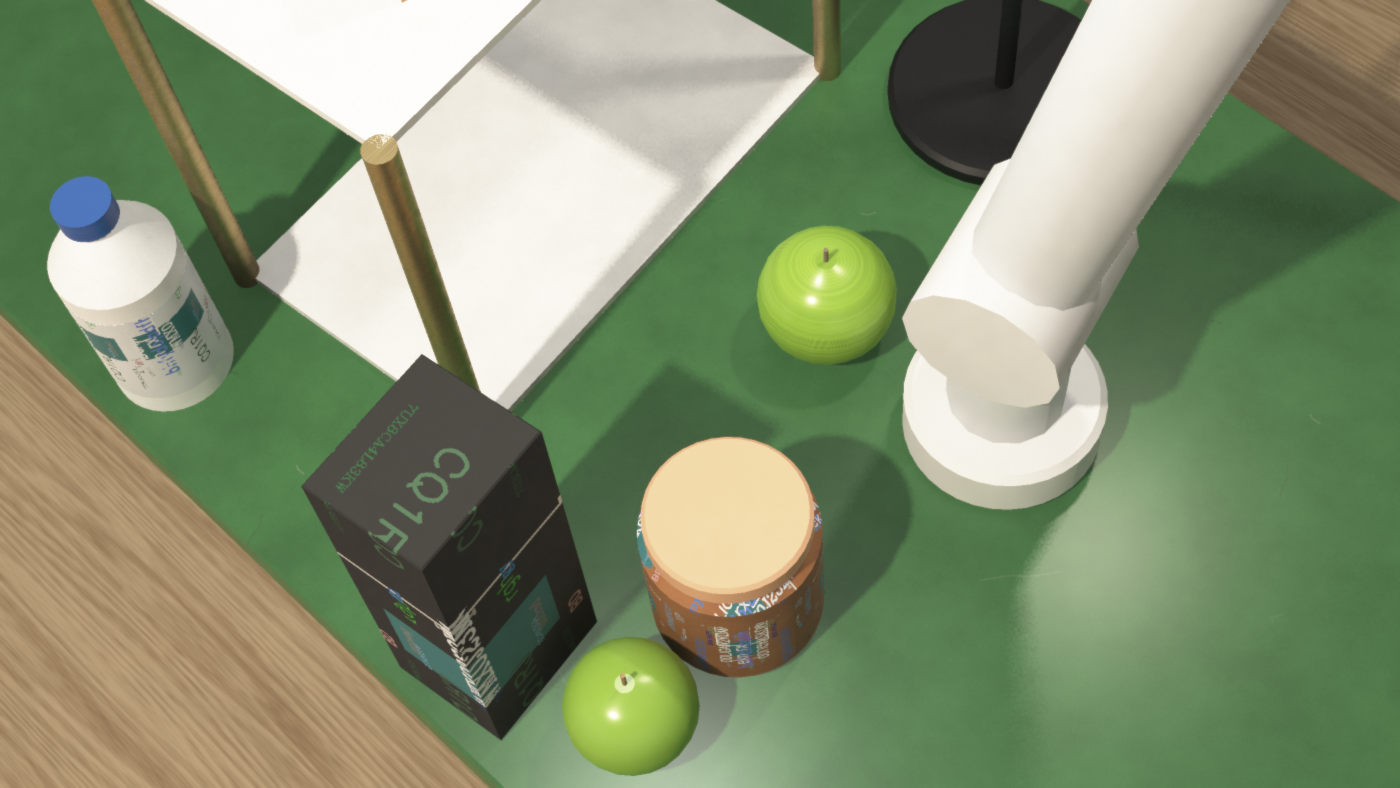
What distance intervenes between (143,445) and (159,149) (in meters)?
0.197

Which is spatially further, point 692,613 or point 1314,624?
point 1314,624

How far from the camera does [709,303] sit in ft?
3.553

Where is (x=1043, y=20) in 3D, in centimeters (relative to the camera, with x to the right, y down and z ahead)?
(19.9, -21.7, 114.5)

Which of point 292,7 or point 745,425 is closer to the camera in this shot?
point 292,7

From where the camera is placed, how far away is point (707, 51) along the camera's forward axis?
1.161 meters

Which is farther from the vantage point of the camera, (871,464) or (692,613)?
(871,464)

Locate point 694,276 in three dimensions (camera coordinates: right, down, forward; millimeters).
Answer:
(-3, -65, 1092)

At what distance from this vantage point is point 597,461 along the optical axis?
3.412 feet

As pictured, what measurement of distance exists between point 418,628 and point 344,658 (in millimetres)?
967

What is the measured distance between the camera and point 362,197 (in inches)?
44.36

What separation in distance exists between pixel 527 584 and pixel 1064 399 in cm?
29.2

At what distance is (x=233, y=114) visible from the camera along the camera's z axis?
1169 mm

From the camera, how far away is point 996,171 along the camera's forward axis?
0.918m

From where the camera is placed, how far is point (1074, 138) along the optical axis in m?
0.757

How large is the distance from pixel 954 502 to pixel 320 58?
0.393 meters

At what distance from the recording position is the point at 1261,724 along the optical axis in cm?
94.7

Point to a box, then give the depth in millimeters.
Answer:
[457, 543], 804 millimeters

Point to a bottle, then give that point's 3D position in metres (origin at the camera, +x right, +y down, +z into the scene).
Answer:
[137,297], at (-0.280, -0.048, 0.981)
